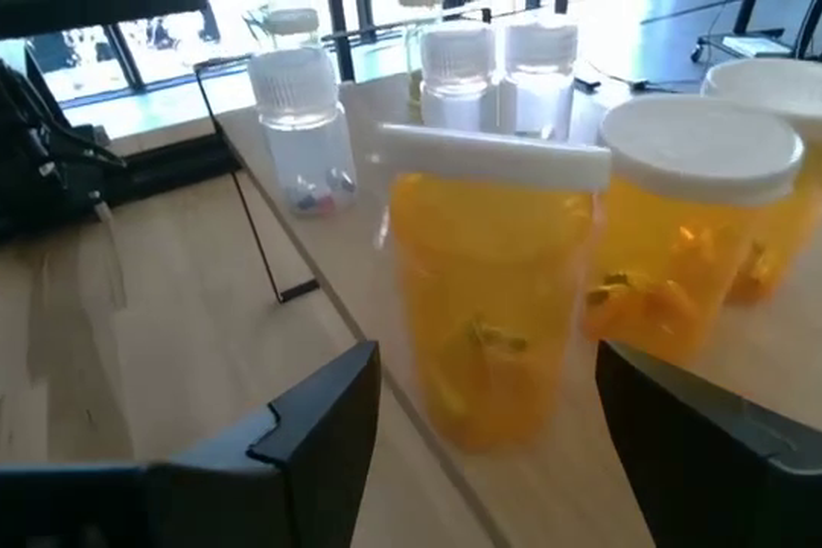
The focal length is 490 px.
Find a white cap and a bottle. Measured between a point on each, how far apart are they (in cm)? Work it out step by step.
White cap: at (705, 151), depth ≈ 11.0 cm
Bottle: at (542, 40), depth ≈ 20.9 cm
Offset across the image ≈ 7.4 cm
Depth offset = 20.9 - 11.0 = 9.9 cm
Total distance = sqrt(offset across the image^2 + depth offset^2) = sqrt(7.4^2 + 9.9^2) = 12.4 cm
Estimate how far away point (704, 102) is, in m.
0.128
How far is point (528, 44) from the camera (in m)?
0.209
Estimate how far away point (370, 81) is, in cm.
33.7
